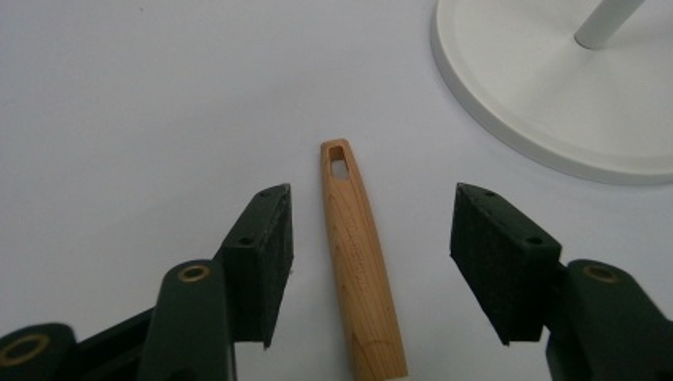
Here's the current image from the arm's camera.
Based on this photo, what's the distance between the handle at column 356, row 262 and pixel column 365, row 145, in cm? Just the number. 7.7
Is the handle at column 356, row 262 in front of pixel column 365, row 145, as seen from the camera? Yep
What's the distance to pixel column 262, row 251 from the camera position, in cm? Just the number. 7.2
Distance from camera to pixel column 42, row 97 minus distance to pixel column 388, row 257: what is it, in cm? Just the number. 3.4
